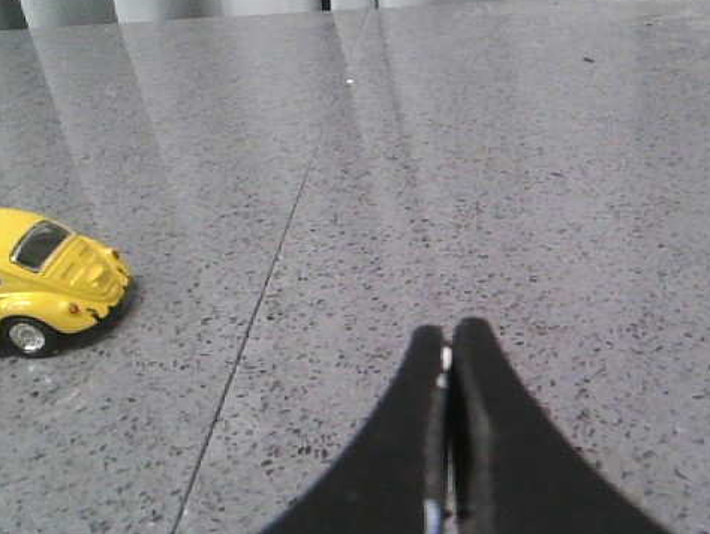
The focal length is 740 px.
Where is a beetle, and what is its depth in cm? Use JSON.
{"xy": [48, 282], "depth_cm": 25.1}
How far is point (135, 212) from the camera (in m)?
0.346
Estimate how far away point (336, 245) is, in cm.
30.7
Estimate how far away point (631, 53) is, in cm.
51.2
